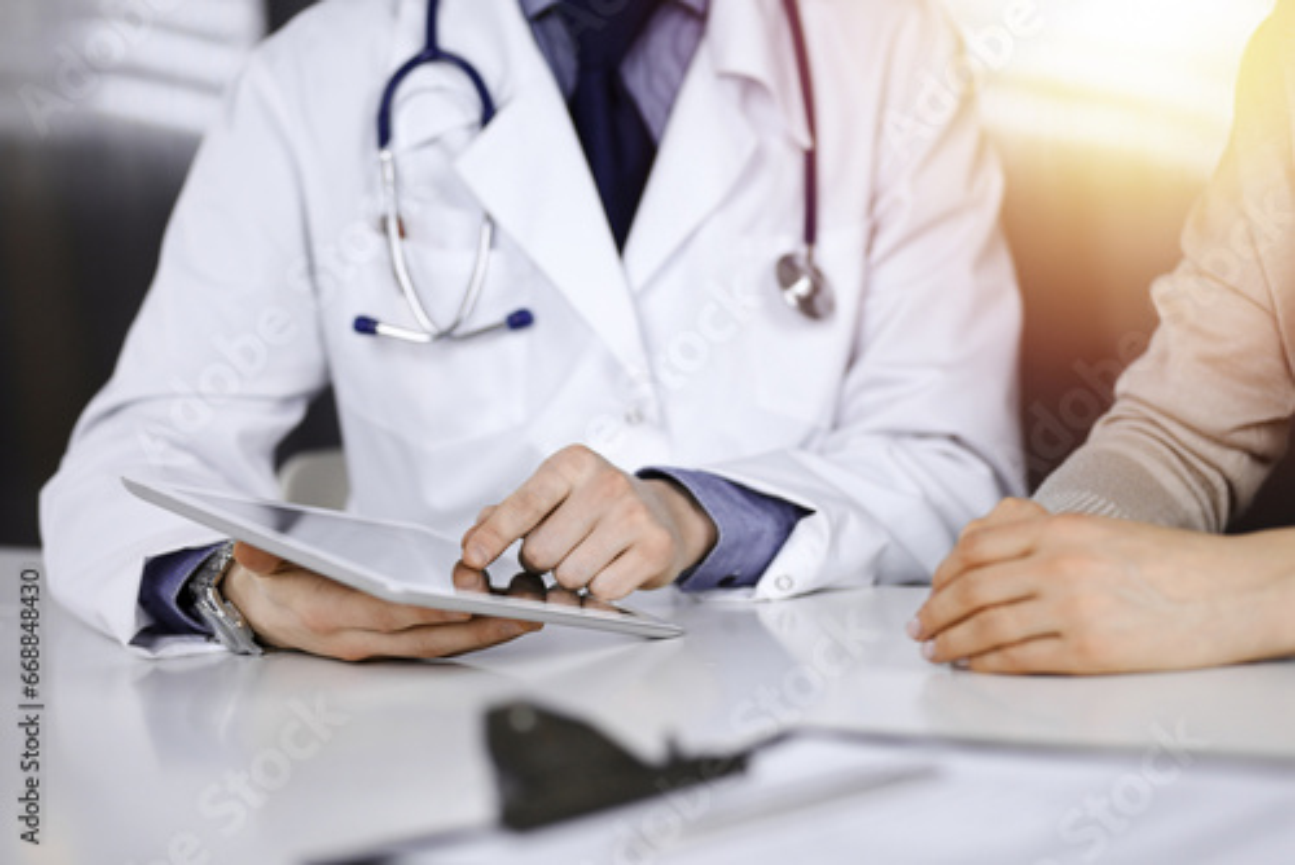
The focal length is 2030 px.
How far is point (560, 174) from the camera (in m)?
1.25
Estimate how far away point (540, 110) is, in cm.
126.4
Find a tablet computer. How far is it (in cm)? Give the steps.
Pixel: (387, 560)
Opposite edges: (128, 488), (682, 633)
Span in the image = √((682 − 128)² + (633 − 488)²) = 573 px
Physical span ≈ 24.0 cm
Depth = focal length × physical span ÷ span in the image = 2030 × 24.0 ÷ 573 = 85.0 cm
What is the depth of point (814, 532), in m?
1.08
